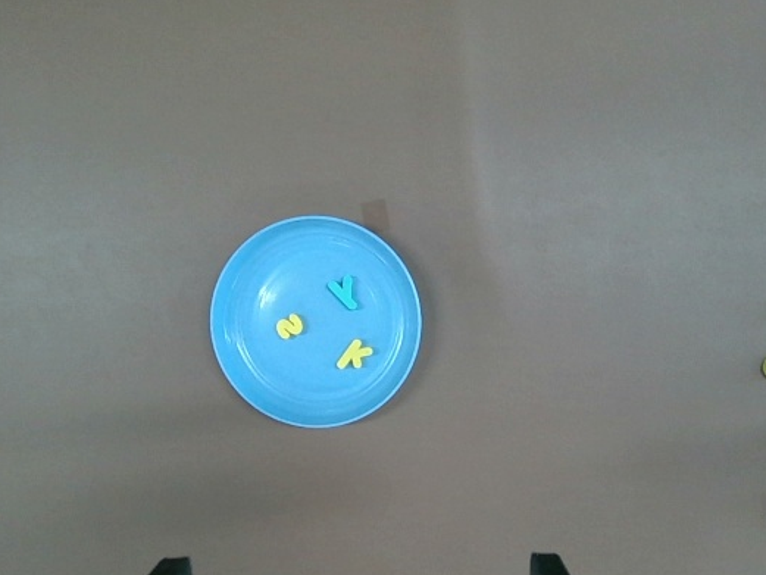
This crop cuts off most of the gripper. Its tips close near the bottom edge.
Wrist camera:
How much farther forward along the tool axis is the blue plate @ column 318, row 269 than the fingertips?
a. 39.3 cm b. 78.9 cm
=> a
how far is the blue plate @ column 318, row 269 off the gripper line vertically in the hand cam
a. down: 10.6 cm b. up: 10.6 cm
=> b
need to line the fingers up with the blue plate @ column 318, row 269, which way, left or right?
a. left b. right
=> a
